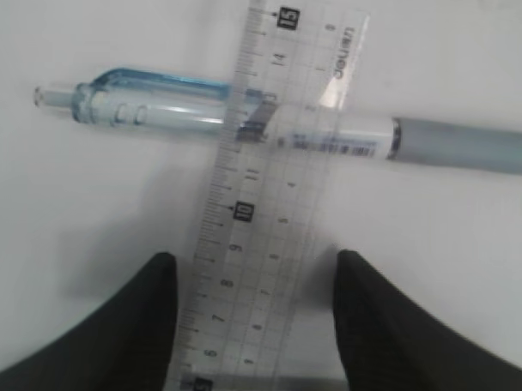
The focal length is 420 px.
Euclidean distance to the ruler located at (301, 41) from fingertips	6.7 cm
